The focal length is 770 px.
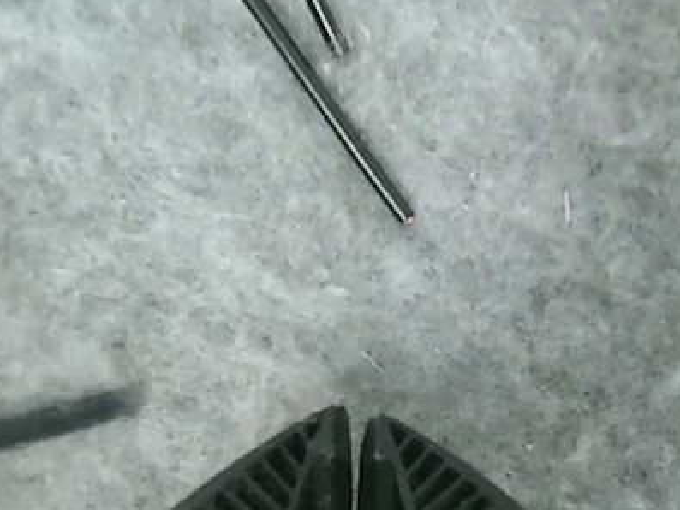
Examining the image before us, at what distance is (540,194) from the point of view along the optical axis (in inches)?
5.70

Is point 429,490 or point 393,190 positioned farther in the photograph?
point 393,190

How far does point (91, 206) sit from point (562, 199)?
0.085 metres

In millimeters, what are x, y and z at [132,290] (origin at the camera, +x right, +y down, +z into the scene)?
(-36, 6, 139)

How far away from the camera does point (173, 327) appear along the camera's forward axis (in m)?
0.138

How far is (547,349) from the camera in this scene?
14.1 centimetres

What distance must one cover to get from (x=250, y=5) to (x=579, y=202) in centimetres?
7.0

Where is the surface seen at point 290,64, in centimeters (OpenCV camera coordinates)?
(-0.9, -3.4, 14.4)

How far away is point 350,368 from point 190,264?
34 millimetres

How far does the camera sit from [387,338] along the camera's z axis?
0.459ft

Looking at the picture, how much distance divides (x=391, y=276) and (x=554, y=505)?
52 mm

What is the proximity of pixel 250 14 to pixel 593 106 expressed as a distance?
66 mm

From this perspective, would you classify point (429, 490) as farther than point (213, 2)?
No

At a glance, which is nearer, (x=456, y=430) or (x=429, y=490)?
(x=429, y=490)

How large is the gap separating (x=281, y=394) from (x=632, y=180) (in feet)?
0.256

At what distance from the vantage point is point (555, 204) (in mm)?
145

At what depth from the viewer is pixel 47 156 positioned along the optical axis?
14.1 cm

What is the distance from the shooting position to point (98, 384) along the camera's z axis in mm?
136

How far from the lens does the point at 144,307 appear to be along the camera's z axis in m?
0.138

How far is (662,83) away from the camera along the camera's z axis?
0.488 ft

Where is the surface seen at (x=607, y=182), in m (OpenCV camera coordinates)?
(0.051, -0.014, 0.146)
